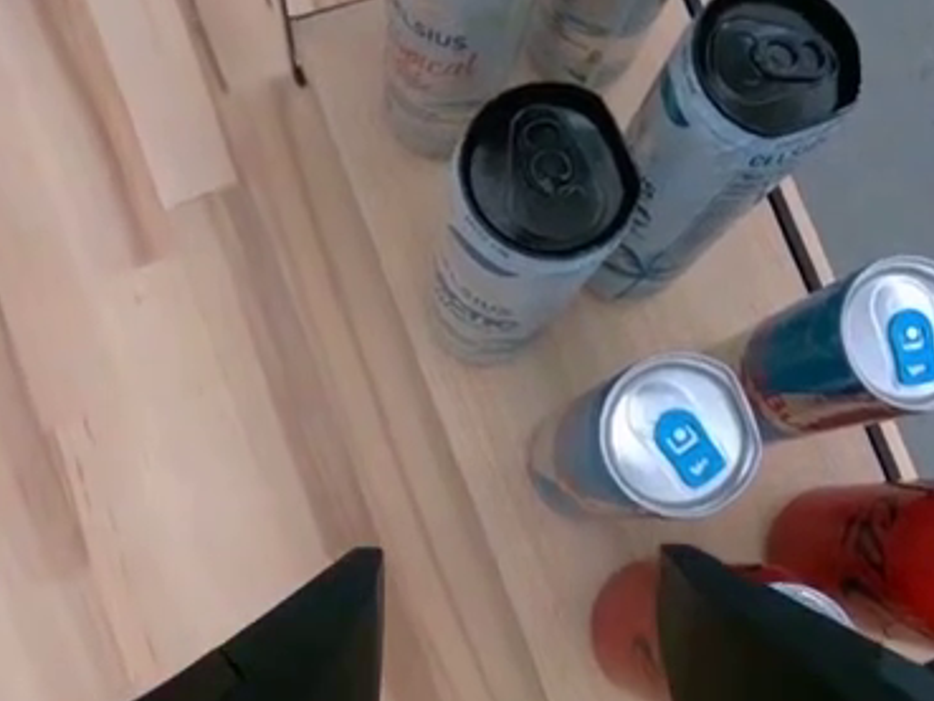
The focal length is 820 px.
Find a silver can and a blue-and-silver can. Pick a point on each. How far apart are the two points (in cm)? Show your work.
Silver can: pixel (646, 451), depth ≈ 25.7 cm
Blue-and-silver can: pixel (866, 355), depth ≈ 27.0 cm
Gap in the image plane ≈ 8.2 cm
Depth gap = 27.0 - 25.7 = 1.3 cm
Total distance = √(gap in the image plane² + depth gap²) = √(8.2² + 1.3²) = 8.3 cm
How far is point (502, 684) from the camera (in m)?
0.420
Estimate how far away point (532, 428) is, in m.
0.391
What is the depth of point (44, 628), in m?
0.401
